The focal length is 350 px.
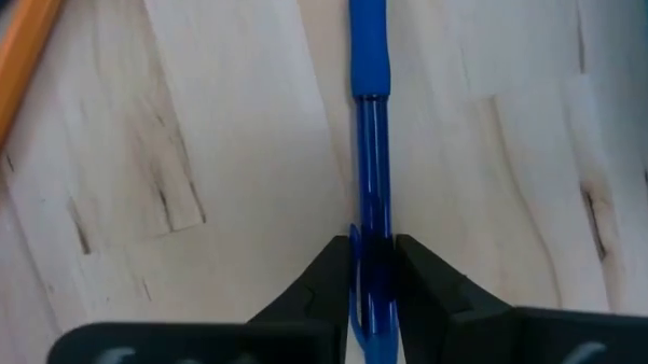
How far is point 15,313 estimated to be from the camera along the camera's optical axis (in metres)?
0.104

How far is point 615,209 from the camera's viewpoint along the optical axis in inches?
4.42

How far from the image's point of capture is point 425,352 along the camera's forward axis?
7.1 centimetres

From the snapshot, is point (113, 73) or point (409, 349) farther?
point (113, 73)

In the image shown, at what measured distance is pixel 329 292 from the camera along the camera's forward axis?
67 mm

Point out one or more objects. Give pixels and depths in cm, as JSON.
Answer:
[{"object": "blue pen", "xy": [370, 153], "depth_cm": 10.2}]

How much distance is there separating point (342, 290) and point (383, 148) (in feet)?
0.157

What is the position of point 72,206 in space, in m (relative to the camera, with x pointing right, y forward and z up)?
(-0.075, 0.103, -0.007)

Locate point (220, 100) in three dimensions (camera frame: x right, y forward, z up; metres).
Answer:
(-0.030, 0.103, 0.024)

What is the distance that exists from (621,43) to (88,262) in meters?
0.178

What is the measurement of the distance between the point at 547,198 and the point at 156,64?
12.7 cm

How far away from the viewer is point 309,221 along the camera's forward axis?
0.351 feet

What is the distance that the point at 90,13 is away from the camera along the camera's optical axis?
99 millimetres

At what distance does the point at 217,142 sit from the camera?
0.104 metres

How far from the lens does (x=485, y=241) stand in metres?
0.111

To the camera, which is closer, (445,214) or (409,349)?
(409,349)

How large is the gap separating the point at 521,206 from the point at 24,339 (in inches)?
6.28
